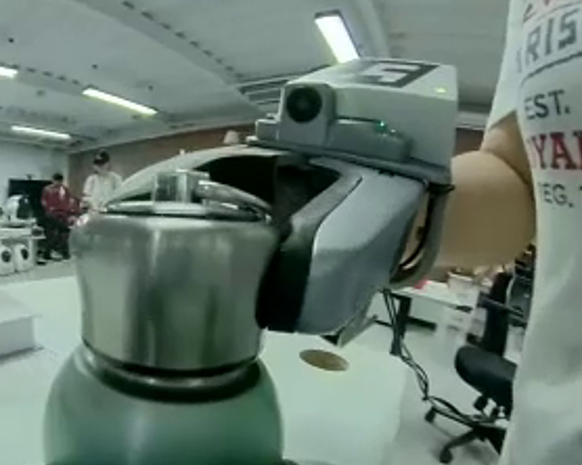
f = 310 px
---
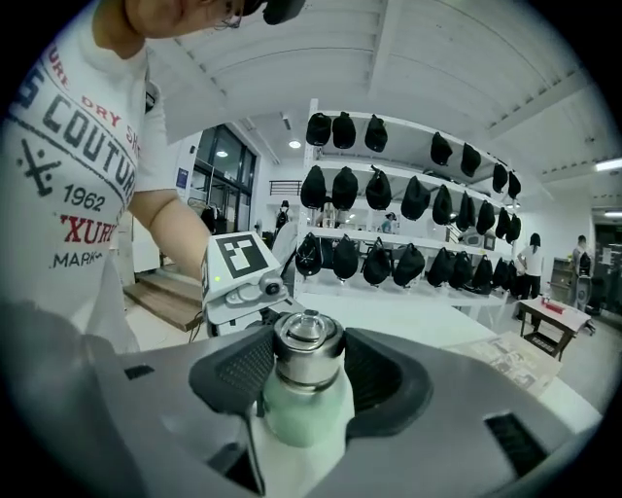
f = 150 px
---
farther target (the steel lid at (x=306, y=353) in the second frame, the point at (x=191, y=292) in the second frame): point at (x=191, y=292) in the second frame
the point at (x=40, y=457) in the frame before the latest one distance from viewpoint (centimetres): 10.4
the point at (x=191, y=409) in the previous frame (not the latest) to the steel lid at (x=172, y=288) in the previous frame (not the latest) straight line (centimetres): 3.2
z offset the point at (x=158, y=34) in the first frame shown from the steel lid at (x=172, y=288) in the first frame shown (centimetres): 279.8
